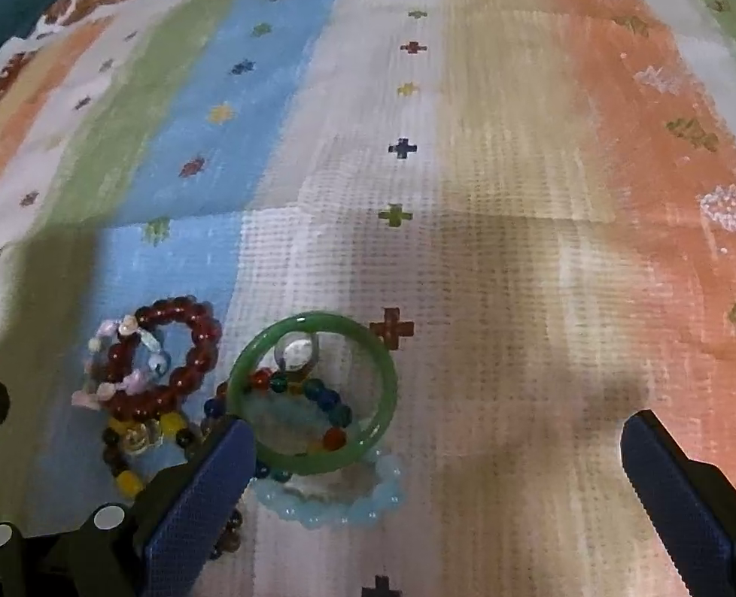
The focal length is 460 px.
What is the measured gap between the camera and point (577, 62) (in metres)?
0.282

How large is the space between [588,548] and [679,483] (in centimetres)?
10.0

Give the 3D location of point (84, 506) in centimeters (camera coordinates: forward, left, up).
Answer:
(18.9, 15.1, -10.5)

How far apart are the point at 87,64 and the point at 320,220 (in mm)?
432

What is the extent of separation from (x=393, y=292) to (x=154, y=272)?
14.1 cm

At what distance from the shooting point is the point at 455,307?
205 millimetres

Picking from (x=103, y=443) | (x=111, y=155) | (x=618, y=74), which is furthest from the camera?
(x=111, y=155)

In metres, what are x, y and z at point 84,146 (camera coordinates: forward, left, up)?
(0.334, 0.253, 0.128)

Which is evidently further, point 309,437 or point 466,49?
point 466,49

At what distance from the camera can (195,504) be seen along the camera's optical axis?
8.2cm

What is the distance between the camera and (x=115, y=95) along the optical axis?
1.196ft

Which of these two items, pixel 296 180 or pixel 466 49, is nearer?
pixel 296 180

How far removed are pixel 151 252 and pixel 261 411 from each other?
12.6 centimetres

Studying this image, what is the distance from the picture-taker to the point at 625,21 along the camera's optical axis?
1.014ft

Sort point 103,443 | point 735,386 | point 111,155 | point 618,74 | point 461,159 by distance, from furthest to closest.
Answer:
point 111,155, point 618,74, point 461,159, point 103,443, point 735,386

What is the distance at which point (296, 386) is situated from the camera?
19.9 cm

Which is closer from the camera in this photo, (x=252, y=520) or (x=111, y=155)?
(x=252, y=520)

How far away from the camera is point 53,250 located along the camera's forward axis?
27.9 centimetres

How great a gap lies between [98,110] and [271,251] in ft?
0.935

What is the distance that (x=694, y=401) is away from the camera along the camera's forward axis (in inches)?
6.45

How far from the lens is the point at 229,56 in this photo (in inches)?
13.93

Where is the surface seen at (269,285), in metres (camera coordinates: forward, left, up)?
(0.229, 0.049, 0.006)
